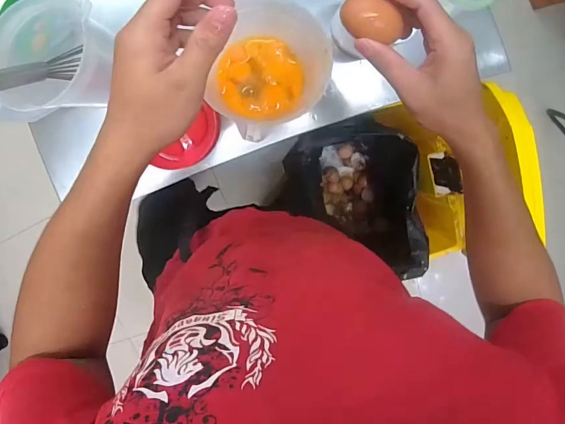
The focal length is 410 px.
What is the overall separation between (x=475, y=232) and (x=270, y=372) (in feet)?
0.917

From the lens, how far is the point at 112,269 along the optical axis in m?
0.335

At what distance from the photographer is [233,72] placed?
51.3cm

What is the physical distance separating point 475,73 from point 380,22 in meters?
0.085

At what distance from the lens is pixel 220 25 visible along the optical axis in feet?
0.760

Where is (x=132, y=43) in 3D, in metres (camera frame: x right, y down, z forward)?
(-0.092, -0.111, 0.233)

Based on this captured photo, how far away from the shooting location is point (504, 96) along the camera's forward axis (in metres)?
0.581

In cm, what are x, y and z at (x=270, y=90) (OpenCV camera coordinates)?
(-1.2, -16.1, 52.3)

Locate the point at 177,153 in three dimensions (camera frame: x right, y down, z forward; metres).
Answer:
(-0.158, -0.091, 0.603)

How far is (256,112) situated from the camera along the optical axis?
1.707ft

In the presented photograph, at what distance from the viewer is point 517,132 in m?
0.564

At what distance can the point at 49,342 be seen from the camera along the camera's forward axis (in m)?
0.295

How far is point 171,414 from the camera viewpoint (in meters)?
0.202

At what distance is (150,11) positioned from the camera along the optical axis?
23.0 cm
